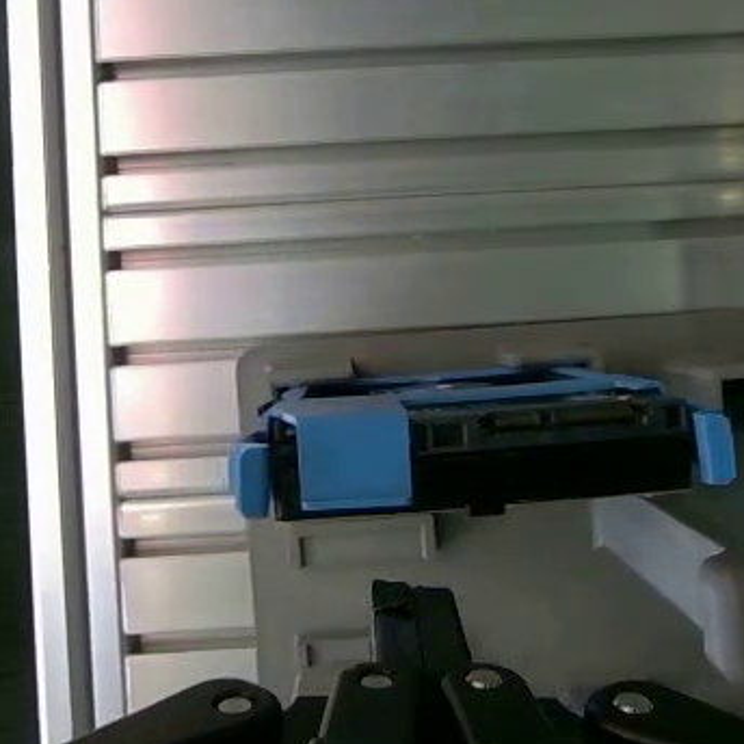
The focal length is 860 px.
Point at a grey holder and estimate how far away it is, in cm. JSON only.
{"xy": [580, 619], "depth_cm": 34.9}
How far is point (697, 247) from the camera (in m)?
0.363
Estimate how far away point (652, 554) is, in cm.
28.2
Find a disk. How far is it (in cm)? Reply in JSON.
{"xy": [476, 448], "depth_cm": 20.3}
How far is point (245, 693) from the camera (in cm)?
10.5
